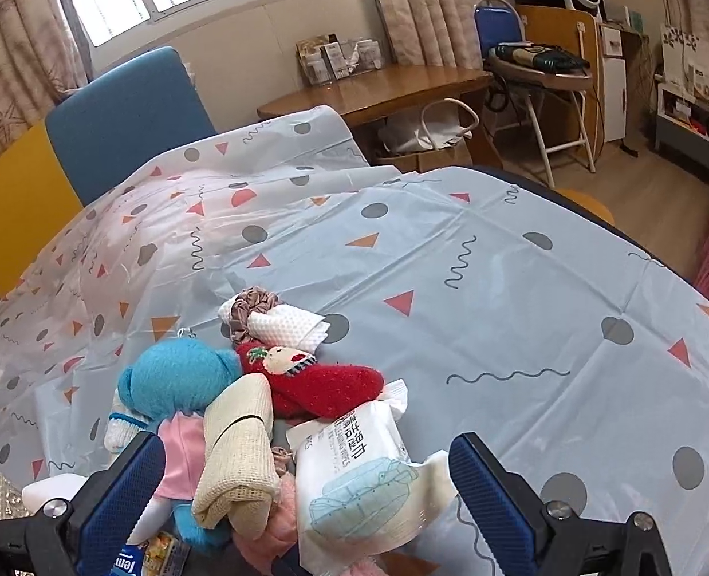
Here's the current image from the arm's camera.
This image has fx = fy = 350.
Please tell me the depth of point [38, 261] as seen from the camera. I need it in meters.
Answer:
approximately 0.616m
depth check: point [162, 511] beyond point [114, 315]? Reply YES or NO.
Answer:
NO
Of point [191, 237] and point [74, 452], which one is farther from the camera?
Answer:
point [191, 237]
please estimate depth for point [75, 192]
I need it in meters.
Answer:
approximately 0.637m
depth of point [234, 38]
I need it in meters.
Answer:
approximately 0.903m
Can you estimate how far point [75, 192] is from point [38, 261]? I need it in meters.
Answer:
approximately 0.204m
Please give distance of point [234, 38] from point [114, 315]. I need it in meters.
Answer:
approximately 1.023m
